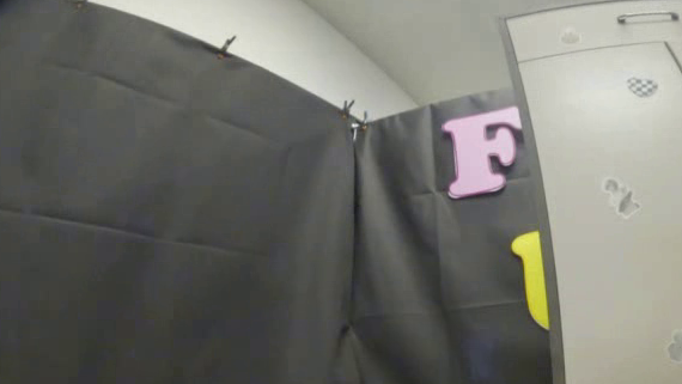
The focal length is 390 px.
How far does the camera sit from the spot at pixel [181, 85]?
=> 41.7 inches
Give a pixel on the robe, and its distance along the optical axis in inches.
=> not in the image
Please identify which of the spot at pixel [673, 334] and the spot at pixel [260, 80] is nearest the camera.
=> the spot at pixel [673, 334]
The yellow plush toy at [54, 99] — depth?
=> yellow plush toy not visible
